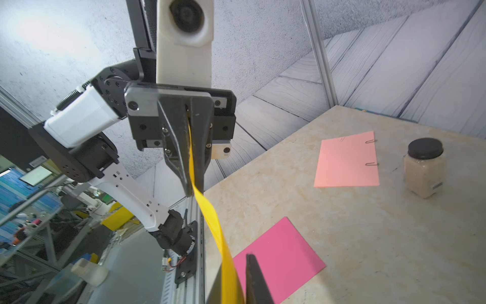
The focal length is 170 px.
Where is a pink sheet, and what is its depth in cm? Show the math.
Pixel: (289, 262)
Edge pixels: (254, 241), (294, 291)
Size in the image = sqrt((294 - 254)^2 + (291 - 241)^2) = 64 px
Physical size: about 13.7 cm
Depth = focal length * physical size / size in the image = 170 * 13.7 / 64 = 36.4 cm
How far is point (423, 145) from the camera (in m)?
0.293
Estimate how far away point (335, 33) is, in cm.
58.2
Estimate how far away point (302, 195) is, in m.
0.477
